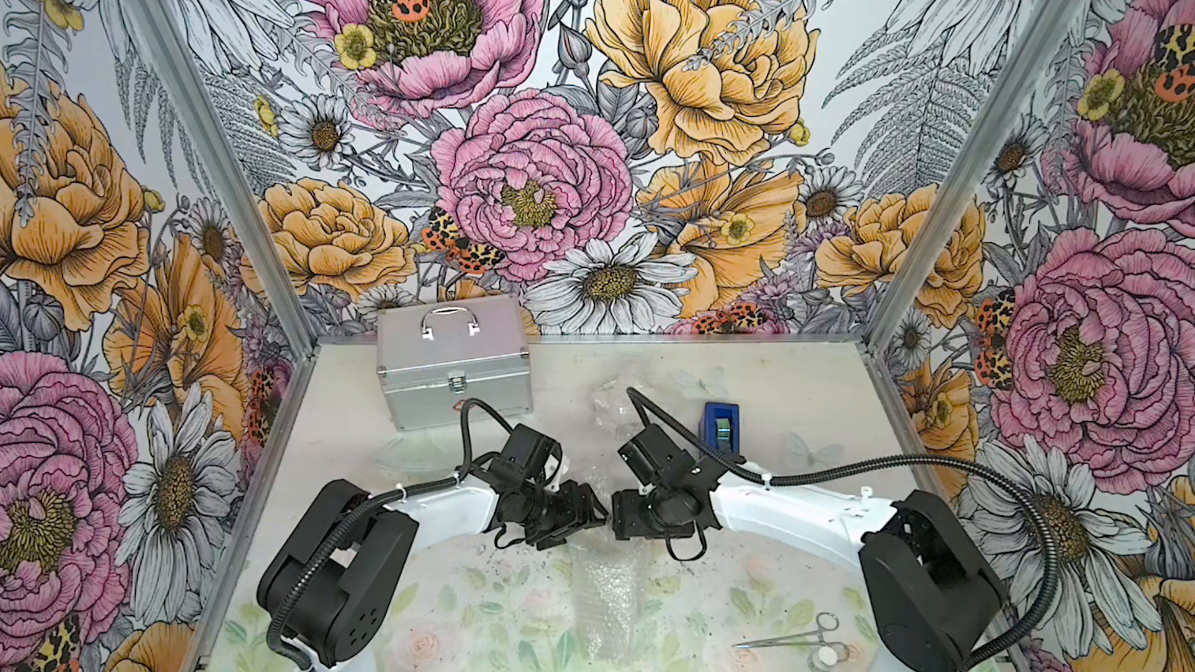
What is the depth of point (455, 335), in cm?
102.4
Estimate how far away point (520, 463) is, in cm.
76.8
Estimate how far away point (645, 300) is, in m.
1.209
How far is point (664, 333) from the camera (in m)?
1.281
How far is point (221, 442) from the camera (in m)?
0.980
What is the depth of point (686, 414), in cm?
113.9
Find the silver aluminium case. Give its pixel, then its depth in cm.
(432, 359), 99.8 cm
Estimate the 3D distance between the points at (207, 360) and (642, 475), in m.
0.706
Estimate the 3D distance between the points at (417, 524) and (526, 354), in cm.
52.0
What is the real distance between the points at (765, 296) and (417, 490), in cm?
86.3
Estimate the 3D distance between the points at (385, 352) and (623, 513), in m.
0.483
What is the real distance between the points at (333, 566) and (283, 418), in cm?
75.3
